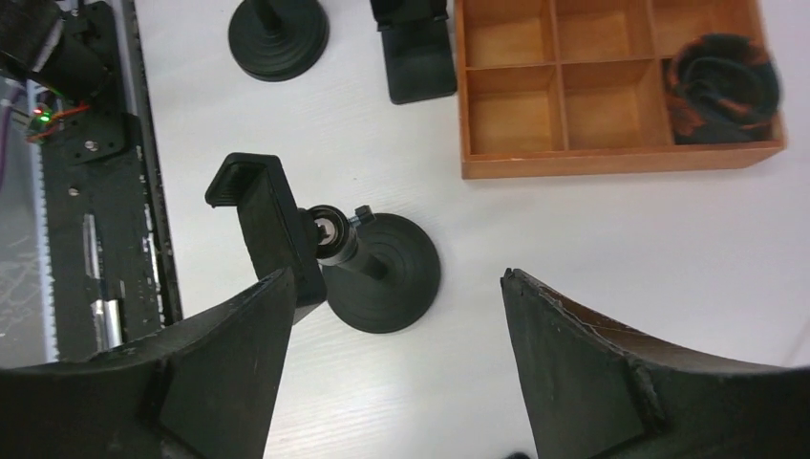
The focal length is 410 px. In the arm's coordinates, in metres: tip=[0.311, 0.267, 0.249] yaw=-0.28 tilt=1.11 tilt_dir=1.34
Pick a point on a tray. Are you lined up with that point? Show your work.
Tray: pixel (591, 61)
Going straight down, the gripper lands at: (425, 304)
Gap right in the image ≈ 0.150 m
Gap up in the image ≈ 0.209 m
Image right, in the arm's axes = (cos(yaw), sin(yaw)) = (cos(-0.28), sin(-0.28)) = (0.961, -0.276)
Image up, in the arm's axes = (-sin(yaw), cos(yaw)) = (0.276, 0.961)
Move = gap right × image right + gap up × image up = 0.150 × (0.961, -0.276) + 0.209 × (0.276, 0.961) = (0.202, 0.159) m
Target = tip + move = (0.311, 0.267) + (0.202, 0.159) = (0.513, 0.426) m
Length of the move = √(0.202² + 0.159²) = 0.257 m
Lined up (within 0.02 m)? 0.257 ≥ 0.02, so no
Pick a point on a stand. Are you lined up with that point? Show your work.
Stand: pixel (279, 28)
Going straight down, the gripper lands at: (425, 304)
Gap right in the image ≈ -0.153 m
Gap up in the image ≈ 0.291 m
Image right, in the arm's axes = (cos(yaw), sin(yaw)) = (cos(-0.28), sin(-0.28)) = (0.961, -0.276)
Image up, in the arm's axes = (-sin(yaw), cos(yaw)) = (0.276, 0.961)
Move = gap right × image right + gap up × image up = -0.153 × (0.961, -0.276) + 0.291 × (0.276, 0.961) = (-0.067, 0.322) m
Target = tip + move = (0.311, 0.267) + (-0.067, 0.322) = (0.244, 0.589) m
Length of the move = √((-0.067)² + 0.322²) = 0.329 m
Lined up (within 0.02 m)? 0.329 ≥ 0.02, so no
